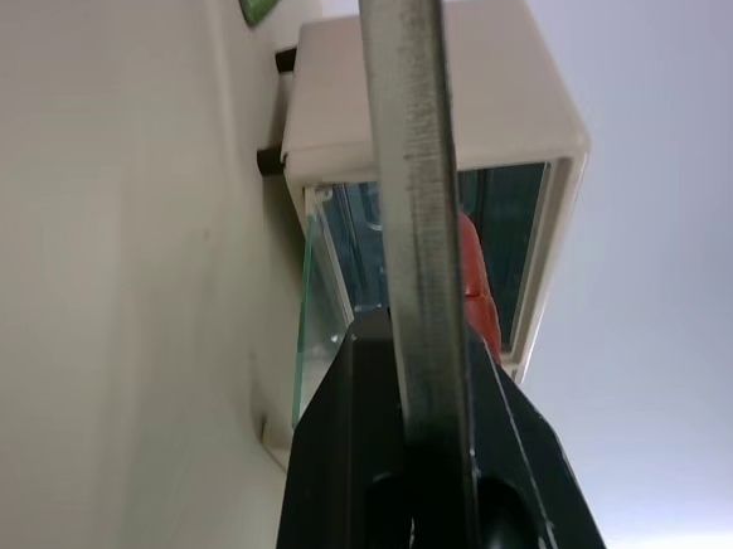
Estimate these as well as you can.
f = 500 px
Along the camera's viewing axis, how much farther is the spot at pixel 265,442 than the spot at pixel 326,406 in cm? Reply in plain English. Roughly 18.9 cm.
How far is the spot at pixel 224,120 from me, looking through this camera in cm? Reply in plain English. Its depth is about 24.1 cm.
dist the spot at pixel 579,178 to the spot at pixel 265,442 in cm? Reply in plain English. Best guess: 22.4 cm.
How far does the spot at pixel 399,325 lie from the point of view of this shot in cm? Reply in plain English. It's roughly 5.6 cm from the lens.
